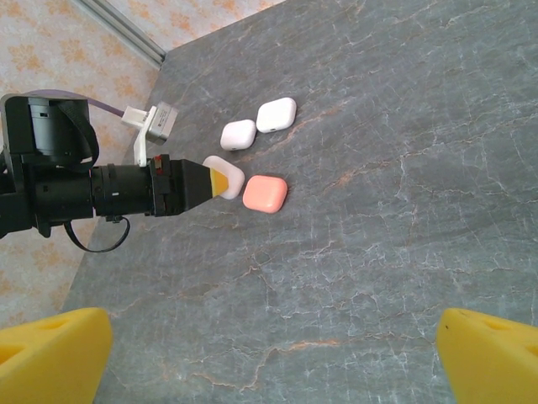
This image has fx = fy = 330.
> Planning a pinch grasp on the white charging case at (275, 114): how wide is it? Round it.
About 2 inches, judging by the image.
